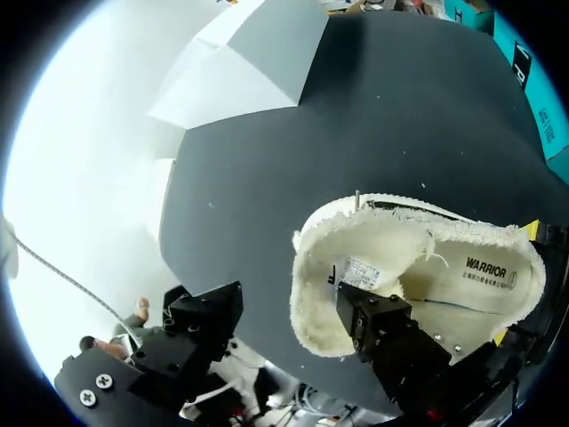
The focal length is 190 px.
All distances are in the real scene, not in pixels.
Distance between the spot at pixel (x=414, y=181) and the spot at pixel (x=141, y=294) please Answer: about 1718 mm
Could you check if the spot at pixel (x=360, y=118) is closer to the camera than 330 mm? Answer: yes
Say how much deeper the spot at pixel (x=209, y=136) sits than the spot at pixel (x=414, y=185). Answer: about 200 mm
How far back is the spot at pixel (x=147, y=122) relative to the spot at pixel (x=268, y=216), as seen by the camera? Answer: about 624 mm
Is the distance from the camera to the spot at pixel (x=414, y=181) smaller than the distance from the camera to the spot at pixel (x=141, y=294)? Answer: yes
